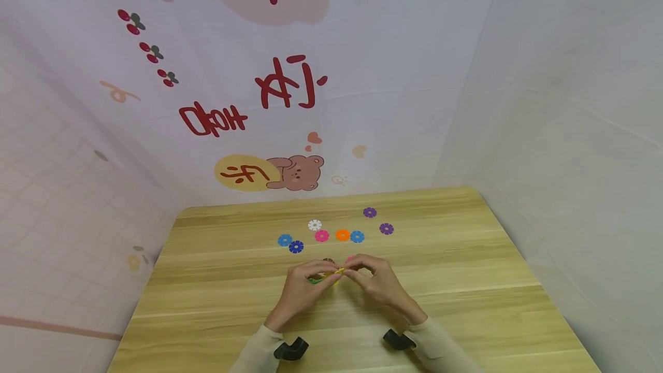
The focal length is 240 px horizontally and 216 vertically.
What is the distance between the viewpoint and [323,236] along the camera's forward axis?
2.355 ft

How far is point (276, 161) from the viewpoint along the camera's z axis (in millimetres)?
667

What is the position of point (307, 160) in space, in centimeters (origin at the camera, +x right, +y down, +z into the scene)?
(-7.1, -7.8, 68.1)

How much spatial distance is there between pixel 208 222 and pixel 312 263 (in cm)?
44.2

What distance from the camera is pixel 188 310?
1.908 ft

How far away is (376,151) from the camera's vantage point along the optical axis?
687 millimetres

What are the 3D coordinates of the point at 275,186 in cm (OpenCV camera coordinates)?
(-18.0, 0.2, 75.2)

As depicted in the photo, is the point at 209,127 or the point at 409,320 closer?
the point at 409,320

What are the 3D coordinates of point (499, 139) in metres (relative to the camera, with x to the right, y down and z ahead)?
(0.437, -0.135, 0.634)

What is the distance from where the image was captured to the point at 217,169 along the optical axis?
678 mm

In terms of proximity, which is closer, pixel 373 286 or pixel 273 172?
pixel 373 286

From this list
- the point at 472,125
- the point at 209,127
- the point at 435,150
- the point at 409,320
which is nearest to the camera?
the point at 409,320

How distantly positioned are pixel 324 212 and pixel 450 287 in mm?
413

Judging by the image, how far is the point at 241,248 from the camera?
0.695 metres

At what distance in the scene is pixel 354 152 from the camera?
0.689 m

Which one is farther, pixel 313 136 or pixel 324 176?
pixel 324 176

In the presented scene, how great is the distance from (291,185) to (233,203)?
0.209m

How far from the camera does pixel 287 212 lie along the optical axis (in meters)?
0.785

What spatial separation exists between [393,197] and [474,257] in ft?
0.961

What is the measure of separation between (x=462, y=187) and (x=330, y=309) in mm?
593

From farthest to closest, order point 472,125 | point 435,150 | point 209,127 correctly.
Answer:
point 435,150 → point 472,125 → point 209,127

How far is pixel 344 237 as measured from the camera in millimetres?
712

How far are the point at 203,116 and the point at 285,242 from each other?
421mm
